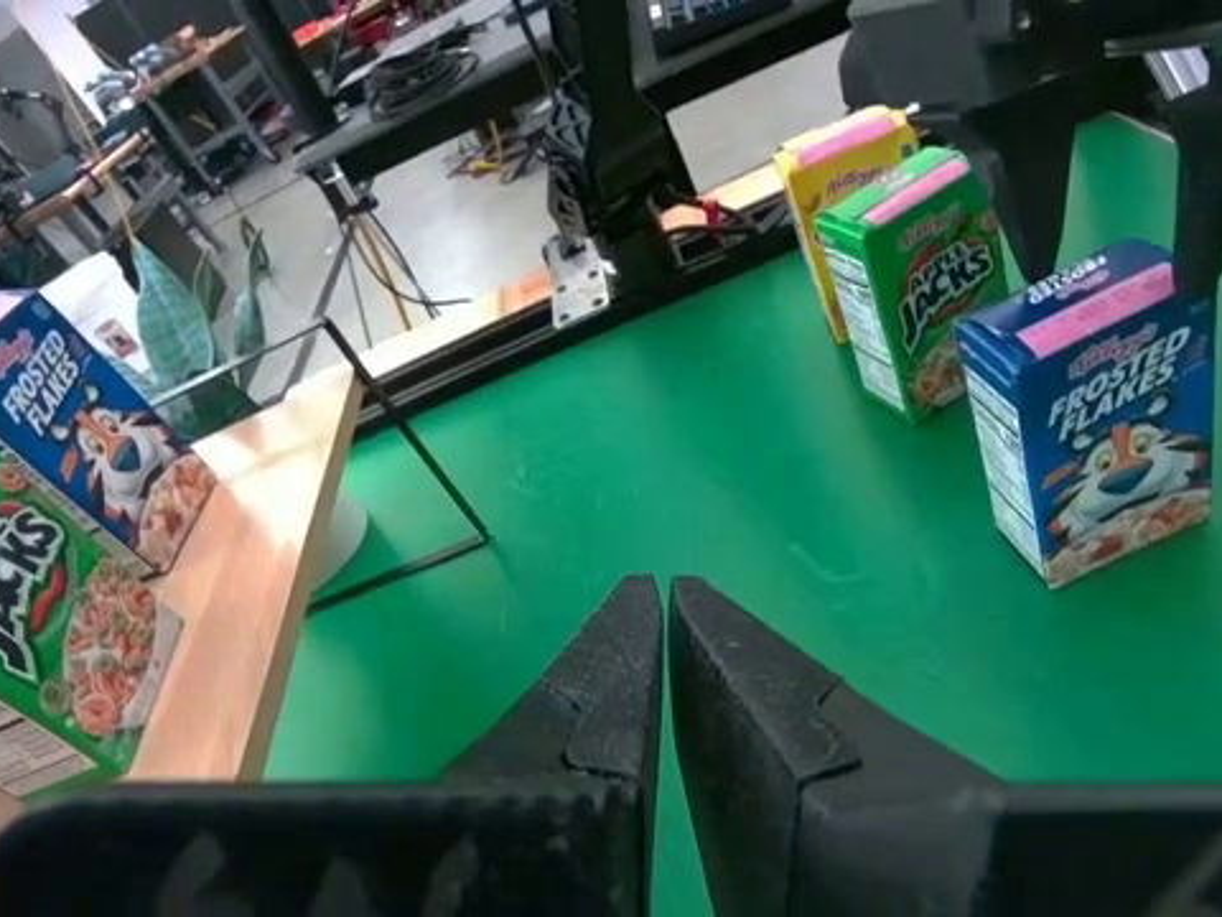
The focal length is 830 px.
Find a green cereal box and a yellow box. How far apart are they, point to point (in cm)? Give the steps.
Green cereal box: pixel (912, 233), depth ≈ 38.7 cm
Yellow box: pixel (843, 154), depth ≈ 45.3 cm
Offset in the image plane ≈ 6.4 cm
Depth offset = 45.3 - 38.7 = 6.6 cm
Distance = √(offset in the image plane² + depth offset²) = √(6.4² + 6.6²) = 9.2 cm
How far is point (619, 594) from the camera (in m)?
0.099
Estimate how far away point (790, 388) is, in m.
0.515
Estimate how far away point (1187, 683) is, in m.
0.293
